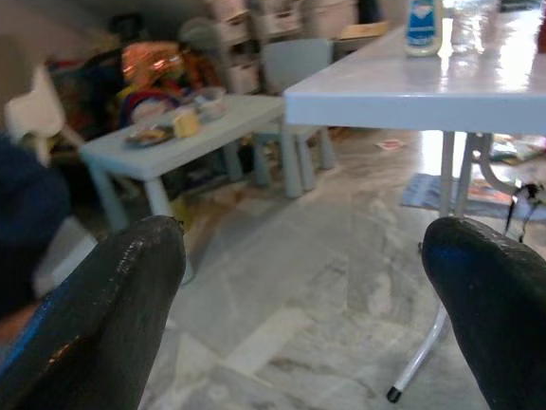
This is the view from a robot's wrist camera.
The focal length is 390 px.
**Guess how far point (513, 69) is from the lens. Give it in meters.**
It's 0.466 m away.

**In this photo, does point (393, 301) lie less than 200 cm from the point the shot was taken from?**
Yep.

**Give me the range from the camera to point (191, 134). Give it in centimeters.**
Estimated at 133.9 cm.

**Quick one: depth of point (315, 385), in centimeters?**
Estimated at 94.3 cm.

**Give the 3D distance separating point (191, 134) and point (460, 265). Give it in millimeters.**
The distance is about 1320 mm.

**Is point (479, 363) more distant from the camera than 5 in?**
Nope.

